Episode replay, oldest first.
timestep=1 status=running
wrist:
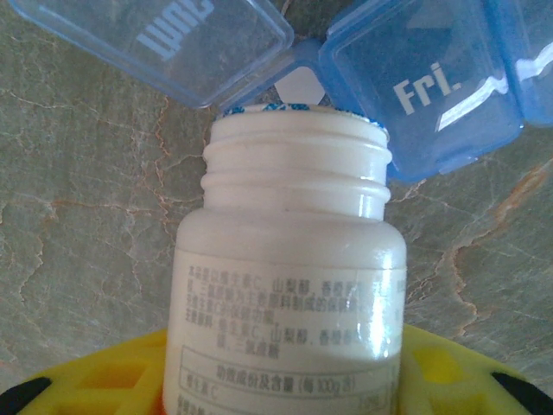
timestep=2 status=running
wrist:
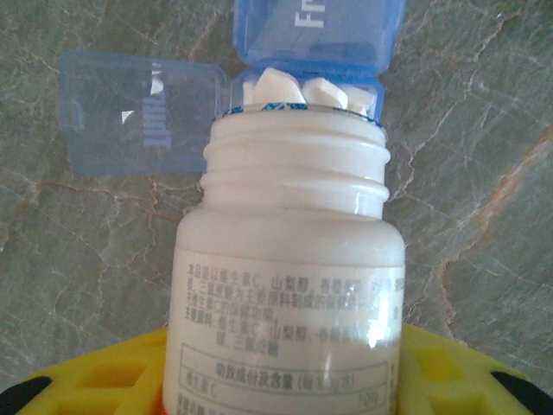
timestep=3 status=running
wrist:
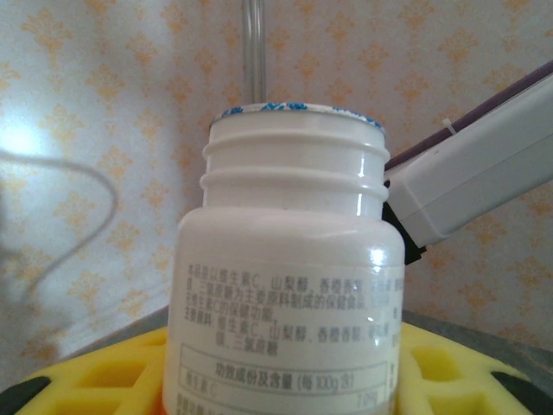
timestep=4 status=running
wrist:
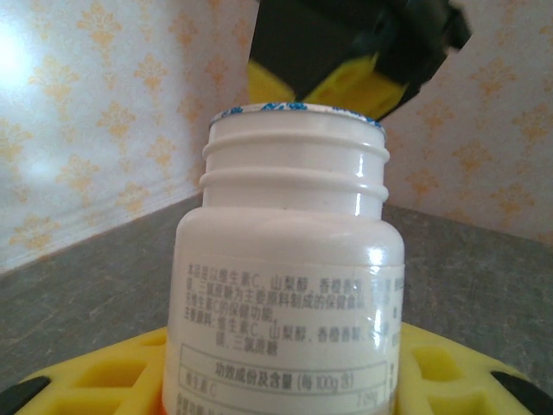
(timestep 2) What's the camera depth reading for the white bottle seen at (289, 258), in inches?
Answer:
~2.0 in.
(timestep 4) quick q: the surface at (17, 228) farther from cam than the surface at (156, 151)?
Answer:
No.
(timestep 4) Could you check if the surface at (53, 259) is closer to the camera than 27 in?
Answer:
Yes.
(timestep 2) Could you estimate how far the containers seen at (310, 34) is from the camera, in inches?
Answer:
~3.3 in.
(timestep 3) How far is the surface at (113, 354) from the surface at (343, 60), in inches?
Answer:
~27.6 in.
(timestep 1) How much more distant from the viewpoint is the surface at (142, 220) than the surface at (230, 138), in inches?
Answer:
~3.0 in.
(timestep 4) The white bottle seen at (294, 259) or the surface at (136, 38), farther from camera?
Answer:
The surface at (136, 38).
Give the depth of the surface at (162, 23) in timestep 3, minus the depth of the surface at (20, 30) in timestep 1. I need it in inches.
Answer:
19.4 in.
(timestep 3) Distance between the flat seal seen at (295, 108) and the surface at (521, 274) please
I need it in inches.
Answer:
~26.3 in.
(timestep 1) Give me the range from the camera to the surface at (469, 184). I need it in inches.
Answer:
~4.1 in.
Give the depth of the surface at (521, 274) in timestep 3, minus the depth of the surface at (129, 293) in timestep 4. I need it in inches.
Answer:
7.0 in.
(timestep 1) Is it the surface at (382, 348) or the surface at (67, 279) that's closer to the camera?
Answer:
The surface at (382, 348).
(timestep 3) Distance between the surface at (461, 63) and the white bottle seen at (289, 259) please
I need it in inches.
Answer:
~25.5 in.
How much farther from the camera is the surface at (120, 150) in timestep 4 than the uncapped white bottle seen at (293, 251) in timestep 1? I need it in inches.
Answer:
18.2 in.
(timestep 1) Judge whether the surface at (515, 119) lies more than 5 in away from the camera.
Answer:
No.
